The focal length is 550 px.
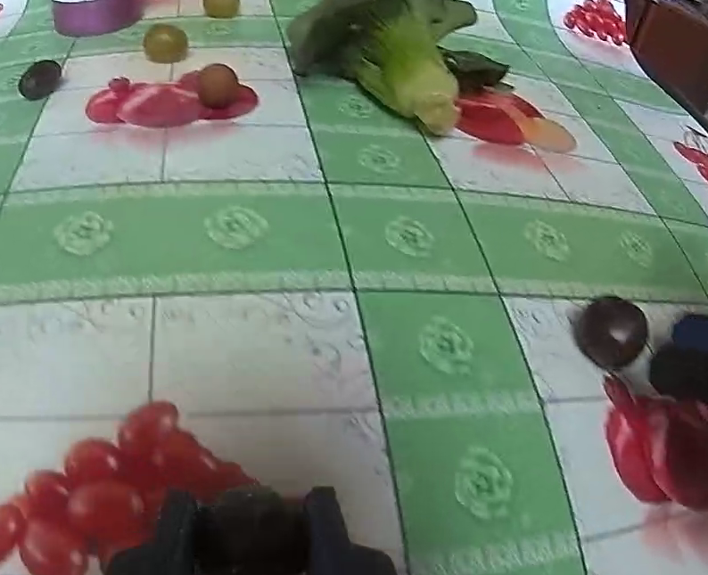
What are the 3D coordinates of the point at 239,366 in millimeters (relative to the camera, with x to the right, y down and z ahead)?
(-35, 24, 162)

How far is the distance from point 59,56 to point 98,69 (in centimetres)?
4.2

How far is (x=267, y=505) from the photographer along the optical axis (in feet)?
0.359

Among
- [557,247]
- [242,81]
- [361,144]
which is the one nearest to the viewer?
[557,247]

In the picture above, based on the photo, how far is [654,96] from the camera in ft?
1.353

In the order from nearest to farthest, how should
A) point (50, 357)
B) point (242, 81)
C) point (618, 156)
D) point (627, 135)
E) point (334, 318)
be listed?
point (50, 357)
point (334, 318)
point (242, 81)
point (618, 156)
point (627, 135)

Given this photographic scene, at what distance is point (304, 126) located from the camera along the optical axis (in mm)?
259

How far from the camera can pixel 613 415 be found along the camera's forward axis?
180 mm

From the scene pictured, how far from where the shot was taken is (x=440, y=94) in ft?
0.841

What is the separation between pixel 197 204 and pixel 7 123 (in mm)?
127

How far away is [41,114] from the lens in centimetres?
24.0

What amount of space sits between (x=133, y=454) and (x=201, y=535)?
4.4 centimetres

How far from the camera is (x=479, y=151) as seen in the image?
274 mm

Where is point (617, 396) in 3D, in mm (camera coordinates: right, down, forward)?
(101, 37, 186)

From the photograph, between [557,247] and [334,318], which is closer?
[334,318]

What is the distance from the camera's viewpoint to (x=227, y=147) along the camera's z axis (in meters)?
0.236

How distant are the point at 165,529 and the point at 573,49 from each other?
1.598 ft

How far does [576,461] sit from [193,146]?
0.656 feet

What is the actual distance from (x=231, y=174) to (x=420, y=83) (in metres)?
0.105

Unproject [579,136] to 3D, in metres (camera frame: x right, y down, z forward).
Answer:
(0.144, -0.096, 0.317)

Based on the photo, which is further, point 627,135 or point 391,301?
point 627,135

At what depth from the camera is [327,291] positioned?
0.189 metres
